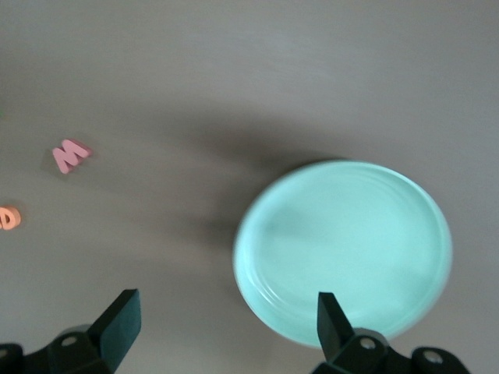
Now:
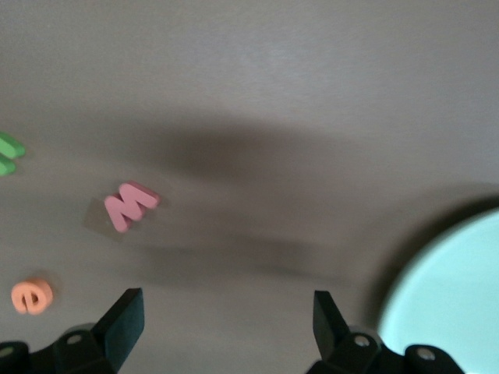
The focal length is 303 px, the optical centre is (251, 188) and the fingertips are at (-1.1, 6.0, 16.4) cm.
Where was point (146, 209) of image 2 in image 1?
[81, 158]
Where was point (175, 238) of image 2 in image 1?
[102, 181]
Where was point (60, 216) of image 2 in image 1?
[24, 161]
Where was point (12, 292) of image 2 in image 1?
out of view
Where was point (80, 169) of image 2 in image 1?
[37, 128]
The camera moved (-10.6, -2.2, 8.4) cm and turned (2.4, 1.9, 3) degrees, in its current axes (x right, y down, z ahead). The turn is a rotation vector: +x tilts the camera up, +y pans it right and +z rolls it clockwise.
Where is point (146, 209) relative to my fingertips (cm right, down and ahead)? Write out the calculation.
Match in image 1: (81, 158)
Lens distortion: small
Without the rotation = (81, 158) rotated by (-2.4, -1.9, -3) degrees = (67, 180)
Disparity in x = 67 - 146 = -79 px
Pixels from centre = 67 - 251 = -184 px
Depth = (focal length * move right - pixels from centre * move ahead) / disparity = (303 * (-10.6) - (-184) * 8.4) / (-79) = (-3211.8 - (-1545.6)) / (-79) = -1666.2 / (-79) = 21.1 cm
Right of the camera = (x - centre x) * depth / focal length = (146 - 251) * 21.1 / 303 = -7.3 cm
Down from the camera = (y - centre y) * depth / focal length = (209 - 188) * 21.1 / 303 = 1.5 cm
From the fingertips = (right, down, depth) - fingertips = (-7.3, 1.5, 21.1) - (-1.1, 6.0, 16.4) = (-6.2, -4.5, 4.7) cm
Would closing now pinch that exact spot? no
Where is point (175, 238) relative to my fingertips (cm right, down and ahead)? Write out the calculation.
Match in image 1: (102, 181)
Lens distortion: small
Without the rotation = (102, 181) rotated by (-2.4, -1.9, -3) degrees = (89, 202)
Disparity in x = 89 - 175 = -86 px
Pixels from centre = 89 - 251 = -162 px
Depth = (focal length * move right - pixels from centre * move ahead) / disparity = (303 * (-10.6) - (-162) * 8.4) / (-86) = (-3211.8 - (-1360.8)) / (-86) = -1851 / (-86) = 21.5 cm
Right of the camera = (x - centre x) * depth / focal length = (175 - 251) * 21.5 / 303 = -5.4 cm
Down from the camera = (y - centre y) * depth / focal length = (238 - 188) * 21.5 / 303 = 3.5 cm
From the fingertips = (right, down, depth) - fingertips = (-5.4, 3.5, 21.5) - (-1.1, 6.0, 16.4) = (-4.3, -2.5, 5.1) cm
Would closing now pinch that exact spot? no
